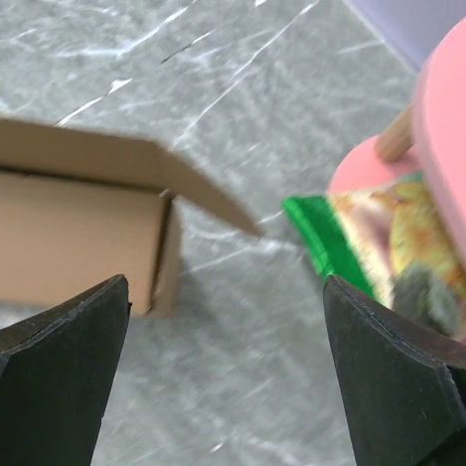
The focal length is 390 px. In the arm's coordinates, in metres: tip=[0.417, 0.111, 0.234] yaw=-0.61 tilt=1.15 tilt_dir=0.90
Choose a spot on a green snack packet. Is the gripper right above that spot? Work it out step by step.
Green snack packet: at (381, 237)
Spot straight below the gripper: (205, 319)
Offset right in the picture ≈ 0.129 m
Offset up in the picture ≈ 0.057 m
Picture right, in the arm's axes = (cos(yaw), sin(yaw)) = (cos(-0.61), sin(-0.61)) = (0.820, -0.573)
Picture up, in the arm's axes = (-sin(yaw), cos(yaw)) = (0.573, 0.820)
Move = offset right × picture right + offset up × picture up = 0.129 × (0.820, -0.573) + 0.057 × (0.573, 0.820) = (0.138, -0.027) m
New position = tip + move = (0.417, 0.111) + (0.138, -0.027) = (0.555, 0.084) m
Length of the move = √(0.138² + (-0.027)²) = 0.141 m
Lined up (within 0.02 m)? 0.141 ≥ 0.02, so no
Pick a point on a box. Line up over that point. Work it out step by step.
Box: at (31, 213)
Spot straight below the gripper: (205, 319)
Offset right in the picture ≈ -0.100 m
Offset up in the picture ≈ 0.045 m
Picture right, in the arm's axes = (cos(yaw), sin(yaw)) = (cos(-0.61), sin(-0.61)) = (0.820, -0.573)
Picture up, in the arm's axes = (-sin(yaw), cos(yaw)) = (0.573, 0.820)
Move = offset right × picture right + offset up × picture up = -0.100 × (0.820, -0.573) + 0.045 × (0.573, 0.820) = (-0.056, 0.094) m
New position = tip + move = (0.417, 0.111) + (-0.056, 0.094) = (0.361, 0.205) m
Length of the move = √((-0.056)² + 0.094²) = 0.109 m
Lined up already (within 0.02 m)? 0.109 ≥ 0.02, so no
